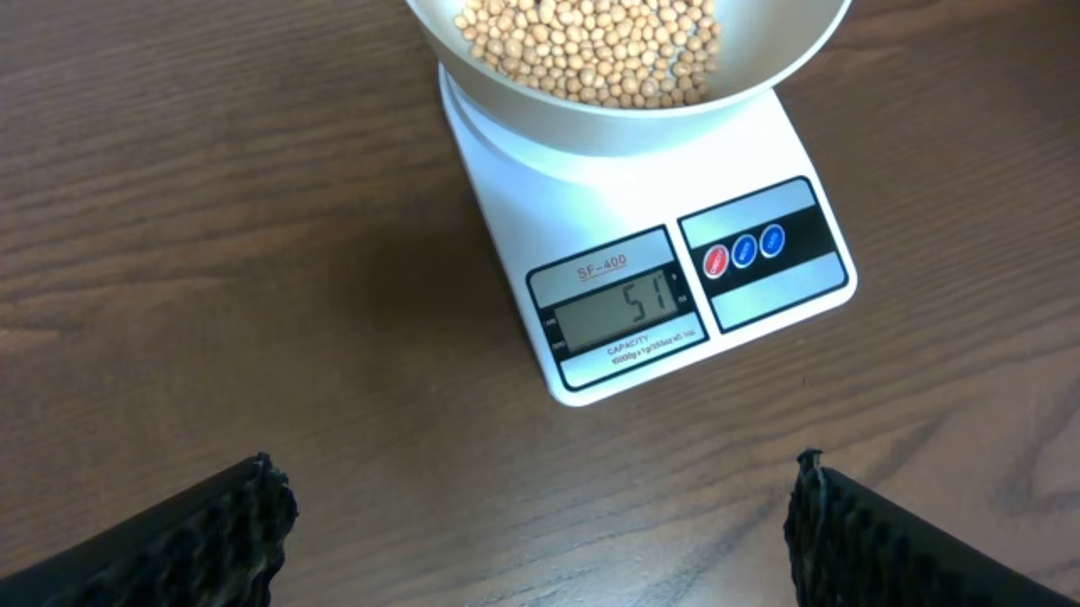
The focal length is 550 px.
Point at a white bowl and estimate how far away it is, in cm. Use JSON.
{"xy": [778, 31], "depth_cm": 21.3}
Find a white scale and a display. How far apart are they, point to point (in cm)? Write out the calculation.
White scale: at (672, 250), depth ≈ 24.4 cm
Display: at (628, 306), depth ≈ 24.0 cm
Offset across the image ≈ 3.2 cm
Depth offset = 24.4 − 24.0 = 0.4 cm
Distance = √(offset across the image² + depth offset²) = √(3.2² + 0.4²) = 3.2 cm
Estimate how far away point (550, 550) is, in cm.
23.1
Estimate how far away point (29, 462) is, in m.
0.23
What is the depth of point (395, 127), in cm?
27.3
